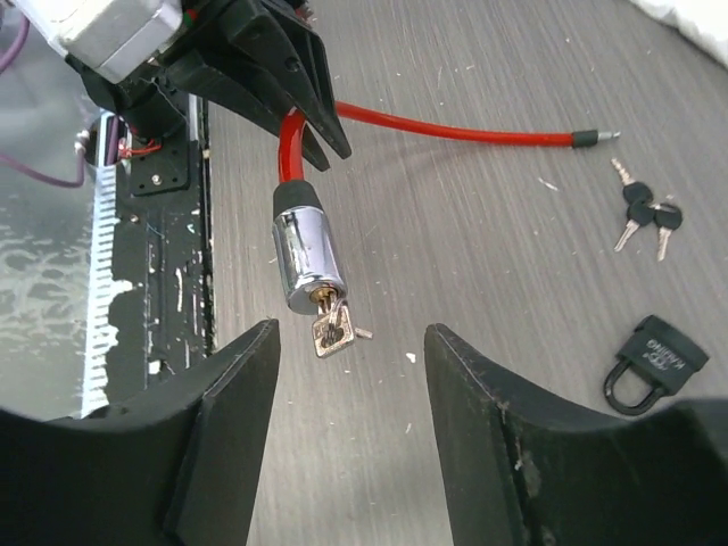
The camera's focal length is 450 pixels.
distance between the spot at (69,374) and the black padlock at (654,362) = 56 centimetres
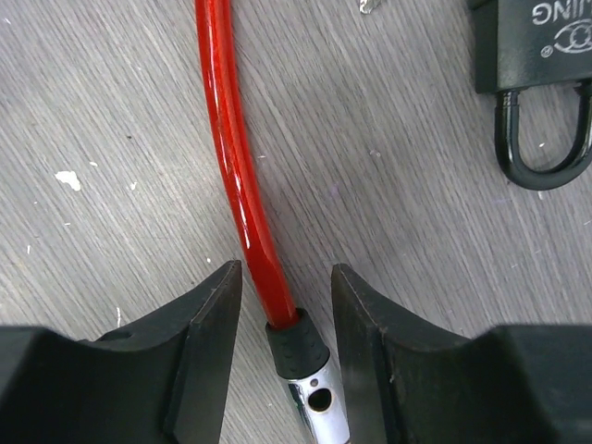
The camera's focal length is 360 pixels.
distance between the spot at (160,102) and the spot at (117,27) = 3 centimetres
